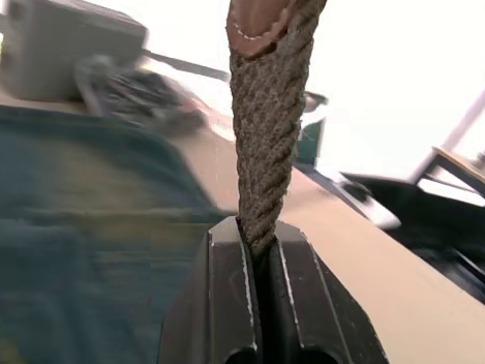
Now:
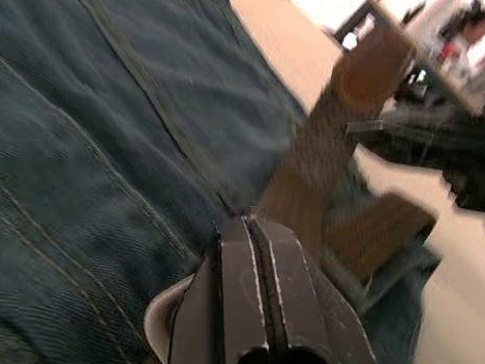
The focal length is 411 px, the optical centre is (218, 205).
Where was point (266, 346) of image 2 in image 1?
on the gripper
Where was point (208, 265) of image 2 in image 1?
on the gripper
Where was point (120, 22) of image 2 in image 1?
[145, 305]
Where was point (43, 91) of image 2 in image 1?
out of view
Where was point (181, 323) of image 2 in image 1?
on the gripper
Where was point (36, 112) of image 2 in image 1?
out of view
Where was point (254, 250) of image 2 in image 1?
on the gripper
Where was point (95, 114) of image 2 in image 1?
out of view
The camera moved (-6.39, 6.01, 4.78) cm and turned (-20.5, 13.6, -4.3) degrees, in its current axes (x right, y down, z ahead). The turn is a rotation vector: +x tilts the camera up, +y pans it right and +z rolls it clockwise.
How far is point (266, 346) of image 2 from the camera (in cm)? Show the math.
Same point in image 1: it moves with the camera, so can't triangulate
Depth by eye ≈ 5.8 cm
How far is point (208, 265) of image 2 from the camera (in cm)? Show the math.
Same point in image 1: it moves with the camera, so can't triangulate
Depth by eye ≈ 7.3 cm
